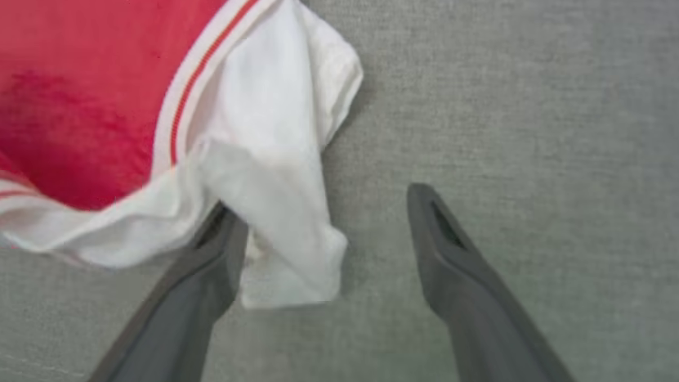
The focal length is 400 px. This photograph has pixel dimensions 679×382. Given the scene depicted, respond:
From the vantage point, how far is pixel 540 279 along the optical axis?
11.8 centimetres

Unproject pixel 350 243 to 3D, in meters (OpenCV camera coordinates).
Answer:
(0.003, 0.016, 0.125)

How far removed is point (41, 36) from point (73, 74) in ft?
0.086

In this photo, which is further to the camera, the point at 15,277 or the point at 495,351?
the point at 15,277

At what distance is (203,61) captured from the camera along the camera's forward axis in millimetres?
125

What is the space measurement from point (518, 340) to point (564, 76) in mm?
93

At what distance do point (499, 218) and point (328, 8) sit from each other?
0.298 feet

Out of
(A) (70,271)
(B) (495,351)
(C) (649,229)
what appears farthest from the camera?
(A) (70,271)

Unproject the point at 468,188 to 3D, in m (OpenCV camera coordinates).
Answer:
(0.039, -0.001, 0.123)

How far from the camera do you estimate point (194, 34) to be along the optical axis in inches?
5.26

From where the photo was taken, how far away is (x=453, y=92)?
12.8cm

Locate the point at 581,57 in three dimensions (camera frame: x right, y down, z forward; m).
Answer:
(0.076, -0.042, 0.125)

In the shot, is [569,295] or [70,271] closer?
[569,295]

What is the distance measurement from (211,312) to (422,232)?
4.9 cm

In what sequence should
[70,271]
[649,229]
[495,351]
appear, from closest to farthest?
[495,351] < [649,229] < [70,271]

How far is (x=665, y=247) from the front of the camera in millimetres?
115

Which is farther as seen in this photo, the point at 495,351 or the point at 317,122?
the point at 317,122

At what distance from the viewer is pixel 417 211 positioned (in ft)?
0.323

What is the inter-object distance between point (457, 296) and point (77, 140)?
0.460 ft

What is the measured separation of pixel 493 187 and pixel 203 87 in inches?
3.74

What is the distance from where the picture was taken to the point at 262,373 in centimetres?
12.7

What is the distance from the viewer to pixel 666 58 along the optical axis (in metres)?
0.122

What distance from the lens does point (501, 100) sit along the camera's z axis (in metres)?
0.126
